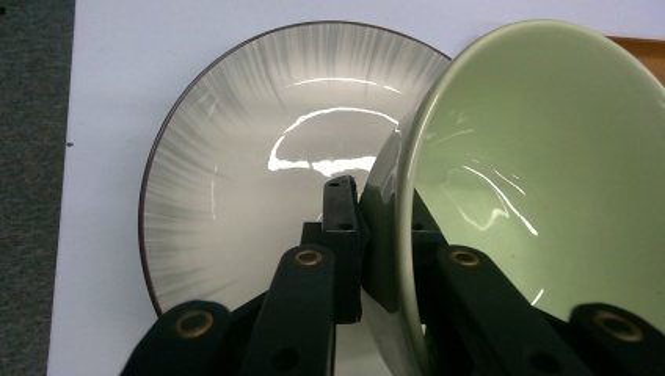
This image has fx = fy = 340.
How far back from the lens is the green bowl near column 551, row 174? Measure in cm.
13.3 cm
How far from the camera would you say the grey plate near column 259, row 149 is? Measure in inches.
6.3 in
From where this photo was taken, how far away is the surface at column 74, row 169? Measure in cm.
14.6 cm
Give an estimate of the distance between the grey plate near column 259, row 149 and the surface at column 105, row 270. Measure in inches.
3.2 in
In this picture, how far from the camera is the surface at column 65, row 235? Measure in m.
0.139 m
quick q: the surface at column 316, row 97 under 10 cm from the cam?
no
